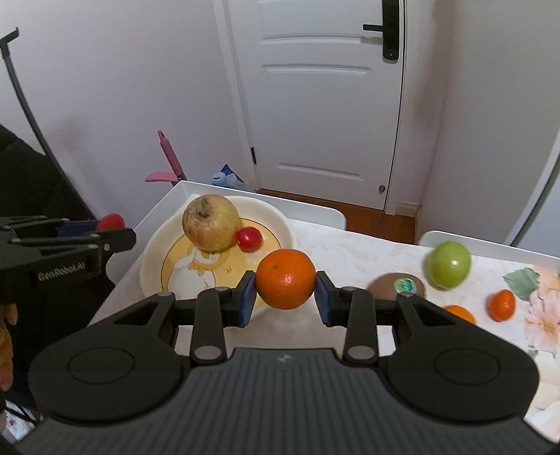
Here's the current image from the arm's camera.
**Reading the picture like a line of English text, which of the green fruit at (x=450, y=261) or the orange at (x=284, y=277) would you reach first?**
the orange

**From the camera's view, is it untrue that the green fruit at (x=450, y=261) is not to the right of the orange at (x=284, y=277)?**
yes

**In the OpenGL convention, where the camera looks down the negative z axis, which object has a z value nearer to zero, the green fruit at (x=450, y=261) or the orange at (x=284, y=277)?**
the orange

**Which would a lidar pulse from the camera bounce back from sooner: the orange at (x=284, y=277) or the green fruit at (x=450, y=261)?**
the orange

